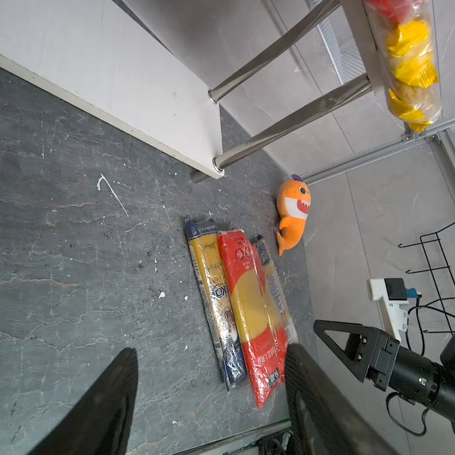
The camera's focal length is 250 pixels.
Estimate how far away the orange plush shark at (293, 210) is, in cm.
73.9
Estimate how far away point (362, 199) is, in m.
0.90
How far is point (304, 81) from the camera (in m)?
0.69
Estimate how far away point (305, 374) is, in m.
0.08
